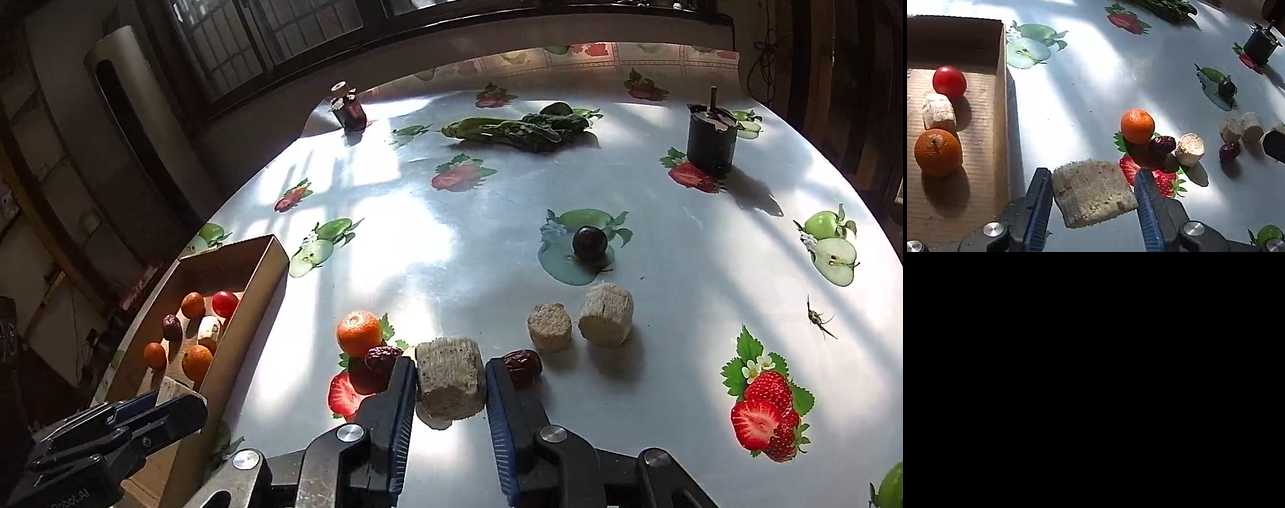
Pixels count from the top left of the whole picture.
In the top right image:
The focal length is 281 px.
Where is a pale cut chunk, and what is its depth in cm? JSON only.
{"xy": [1093, 193], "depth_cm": 10.2}
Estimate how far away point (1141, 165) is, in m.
0.25
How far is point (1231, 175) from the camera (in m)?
0.27
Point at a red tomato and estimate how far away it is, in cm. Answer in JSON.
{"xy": [950, 82], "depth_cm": 21.7}
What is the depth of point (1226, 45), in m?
0.49
